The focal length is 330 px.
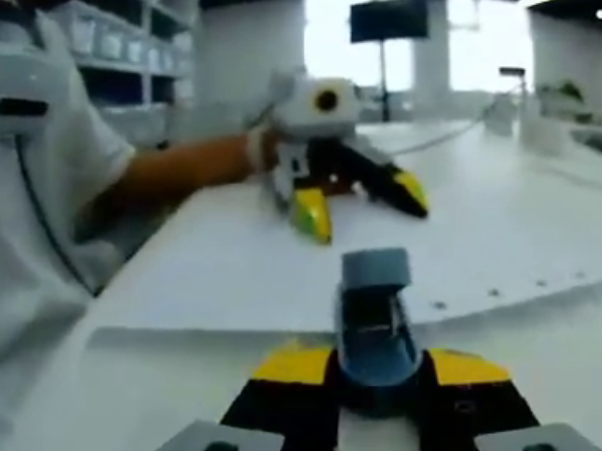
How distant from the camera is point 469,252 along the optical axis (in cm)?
19.9

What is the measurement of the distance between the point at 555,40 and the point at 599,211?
556.8 centimetres

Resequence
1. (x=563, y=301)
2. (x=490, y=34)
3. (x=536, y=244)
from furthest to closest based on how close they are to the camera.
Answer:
(x=490, y=34) → (x=536, y=244) → (x=563, y=301)

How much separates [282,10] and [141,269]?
461.3 centimetres

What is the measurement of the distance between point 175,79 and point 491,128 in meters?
3.08

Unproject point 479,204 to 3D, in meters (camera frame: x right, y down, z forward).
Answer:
(0.162, -0.017, 0.276)

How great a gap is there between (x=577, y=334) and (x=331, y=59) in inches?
176.94

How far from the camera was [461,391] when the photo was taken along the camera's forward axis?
2.92 inches

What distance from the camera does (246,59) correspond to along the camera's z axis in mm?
4066

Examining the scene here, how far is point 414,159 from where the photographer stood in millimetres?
502

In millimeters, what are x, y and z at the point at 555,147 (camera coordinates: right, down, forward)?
(452, -136, 467)

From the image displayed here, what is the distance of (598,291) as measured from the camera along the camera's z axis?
126 millimetres

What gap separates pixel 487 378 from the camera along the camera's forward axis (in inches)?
3.02

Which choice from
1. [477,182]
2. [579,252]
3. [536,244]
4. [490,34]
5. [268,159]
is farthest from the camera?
[490,34]

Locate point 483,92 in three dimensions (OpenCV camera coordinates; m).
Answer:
(2.477, -1.849, 3.890)

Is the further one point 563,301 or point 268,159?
point 268,159

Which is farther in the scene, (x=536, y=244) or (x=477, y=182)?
(x=477, y=182)

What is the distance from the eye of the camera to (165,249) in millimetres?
264

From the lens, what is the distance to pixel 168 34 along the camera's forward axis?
277.9 cm

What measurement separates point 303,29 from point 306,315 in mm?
4570

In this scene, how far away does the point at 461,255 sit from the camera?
197mm

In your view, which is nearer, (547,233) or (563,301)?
(563,301)

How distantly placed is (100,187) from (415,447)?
471 millimetres
